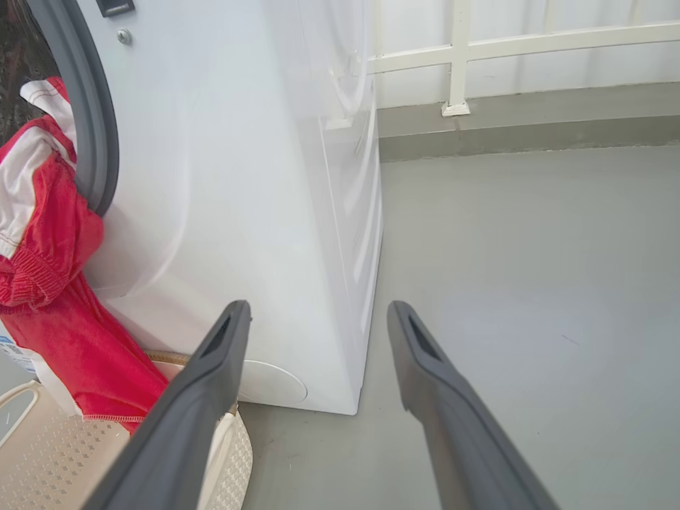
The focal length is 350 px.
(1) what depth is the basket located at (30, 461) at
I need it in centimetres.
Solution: 33.7 cm
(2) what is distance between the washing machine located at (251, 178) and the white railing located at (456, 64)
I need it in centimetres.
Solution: 80.3 cm
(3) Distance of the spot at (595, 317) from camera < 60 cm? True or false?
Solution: true
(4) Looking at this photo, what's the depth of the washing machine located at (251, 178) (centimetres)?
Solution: 20.4 cm
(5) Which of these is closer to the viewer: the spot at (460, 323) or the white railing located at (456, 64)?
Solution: the spot at (460, 323)
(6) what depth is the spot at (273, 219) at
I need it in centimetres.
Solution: 22.2 cm
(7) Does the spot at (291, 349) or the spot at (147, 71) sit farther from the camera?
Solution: the spot at (291, 349)
